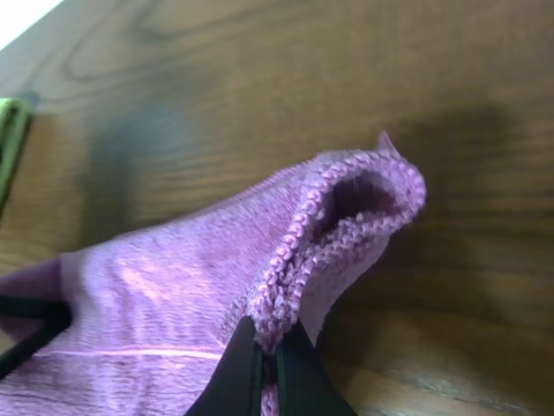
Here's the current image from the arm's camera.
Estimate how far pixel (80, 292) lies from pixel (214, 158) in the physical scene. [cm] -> 11.8 centimeters
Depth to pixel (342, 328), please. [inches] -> 5.4 inches
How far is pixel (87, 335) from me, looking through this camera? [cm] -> 21.0 centimeters
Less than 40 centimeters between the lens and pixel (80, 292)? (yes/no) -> yes
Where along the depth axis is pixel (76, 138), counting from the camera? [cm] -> 29.6 centimeters
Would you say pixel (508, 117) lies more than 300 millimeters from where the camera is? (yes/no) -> no
